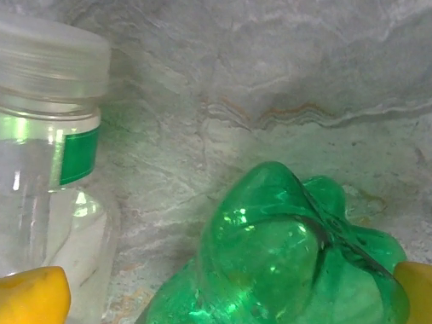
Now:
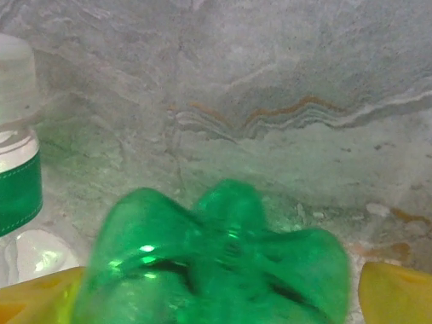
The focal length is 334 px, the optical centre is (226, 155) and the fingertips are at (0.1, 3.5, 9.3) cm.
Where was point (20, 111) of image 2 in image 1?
[97, 90]
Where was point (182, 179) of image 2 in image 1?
[205, 156]
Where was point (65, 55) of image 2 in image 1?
[126, 51]
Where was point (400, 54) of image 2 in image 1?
[374, 80]
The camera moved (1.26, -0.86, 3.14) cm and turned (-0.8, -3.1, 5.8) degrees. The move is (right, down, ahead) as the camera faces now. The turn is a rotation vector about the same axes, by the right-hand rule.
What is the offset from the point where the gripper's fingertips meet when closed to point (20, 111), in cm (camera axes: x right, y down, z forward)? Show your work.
Match in image 1: (97, 90)
Lens distortion: small
With the camera's turn undone = (97, 90) rotated by (0.8, 3.1, -5.8) degrees = (111, 99)
Disparity in x = 111 − 20 = 91 px
Pixels from centre = 111 − 226 = -115 px
Depth = (focal length × move right − pixels from centre × move ahead) ÷ disparity = (334 × 1.26 − (-115) × 3.14) ÷ 91 = (420.84 − (-361.1)) ÷ 91 = 781.94 ÷ 91 = 8.6 cm
Right of the camera = (x − centre x) × depth ÷ focal length = (20 − 226) × 8.6 ÷ 334 = -5.3 cm
Down from the camera = (y − centre y) × depth ÷ focal length = (111 − 155) × 8.6 ÷ 334 = -1.1 cm
Offset = (right, down, depth) − fingertips = (-5.3, -1.1, 8.6) − (0.1, 3.5, 9.3) = (-5.4, -4.6, -0.7) cm
Would closing now pinch that exact spot? no
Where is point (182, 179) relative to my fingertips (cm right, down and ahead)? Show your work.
Match in image 1: (205, 156)
Lens distortion: small
With the camera's turn undone = (205, 156) rotated by (0.8, 3.1, -5.8) degrees = (223, 153)
Disparity in x = 223 − 182 = 41 px
Pixels from centre = 223 − 226 = -3 px
Depth = (focal length × move right − pixels from centre × move ahead) ÷ disparity = (334 × 1.26 − (-3) × 3.14) ÷ 41 = (420.84 − (-9.42)) ÷ 41 = 430.26 ÷ 41 = 10.5 cm
Right of the camera = (x − centre x) × depth ÷ focal length = (182 − 226) × 10.5 ÷ 334 = -1.4 cm
Down from the camera = (y − centre y) × depth ÷ focal length = (179 − 155) × 10.5 ÷ 334 = 0.8 cm
Offset = (right, down, depth) − fingertips = (-1.4, 0.8, 10.5) − (0.1, 3.5, 9.3) = (-1.5, -2.7, 1.2) cm
Would closing now pinch that exact spot? no
